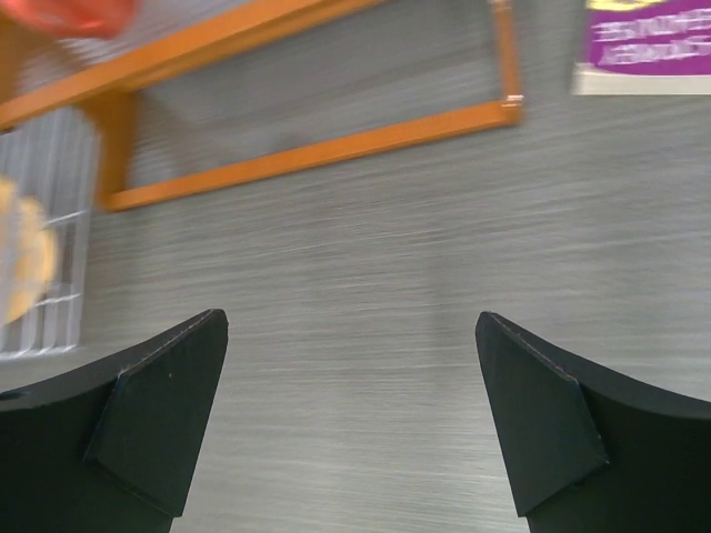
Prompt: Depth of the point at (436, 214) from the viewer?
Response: Around 0.38 meters.

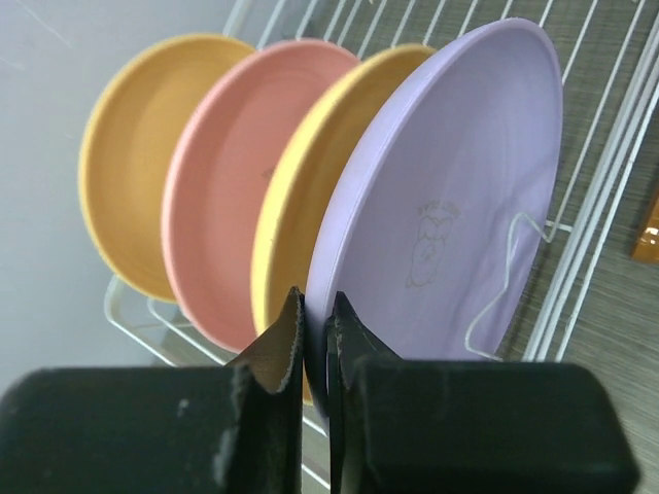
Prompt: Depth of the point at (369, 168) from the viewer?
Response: Around 0.11 meters.

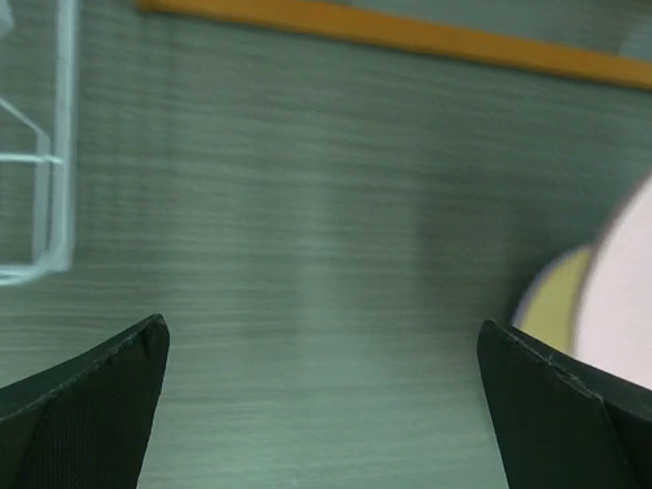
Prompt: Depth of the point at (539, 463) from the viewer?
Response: Around 0.11 meters.

